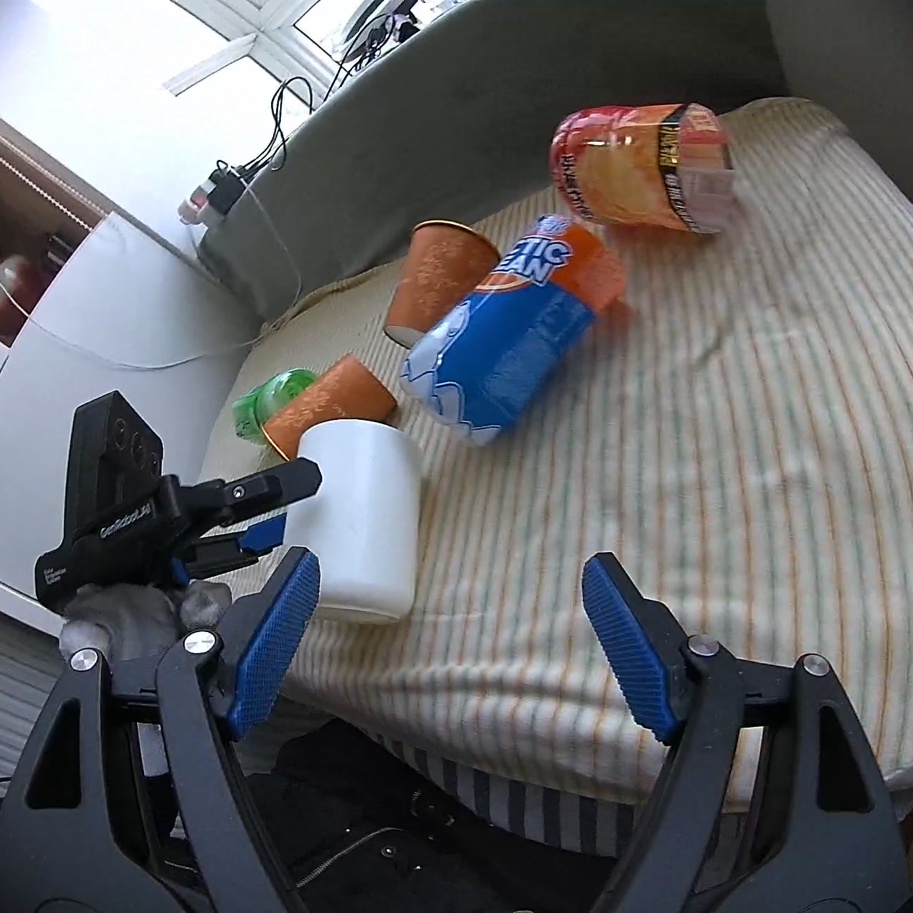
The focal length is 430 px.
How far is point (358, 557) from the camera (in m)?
0.191
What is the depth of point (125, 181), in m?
0.502
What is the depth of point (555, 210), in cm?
31.8
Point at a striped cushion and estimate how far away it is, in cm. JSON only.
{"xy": [782, 445], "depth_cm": 13.5}
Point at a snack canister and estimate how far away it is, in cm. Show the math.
Position in the image: (477, 369)
Edges: (475, 290), (555, 363)
Span in pixels = √((555 − 475)² + (363 − 290)²) = 108 px
True span ≈ 5.4 cm
Distance = focal length × true span / span in pixels = 430 × 5.4 / 108 = 21.5 cm
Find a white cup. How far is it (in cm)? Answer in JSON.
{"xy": [357, 524], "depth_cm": 19.9}
